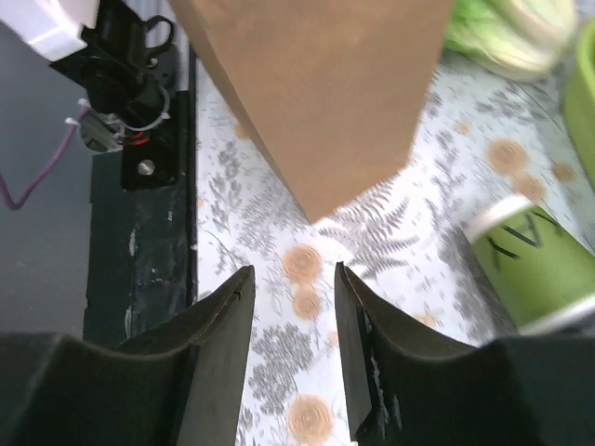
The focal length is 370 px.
### Cropping away the half of the image without the lidless green cup at <540, 271>, which half would be kept, right or left?
A: right
B: left
A

### If the goal is to get the lidless green cup at <540, 271> nearer the photo's vertical midline, should I tap its left or right side?
A: left
B: right
B

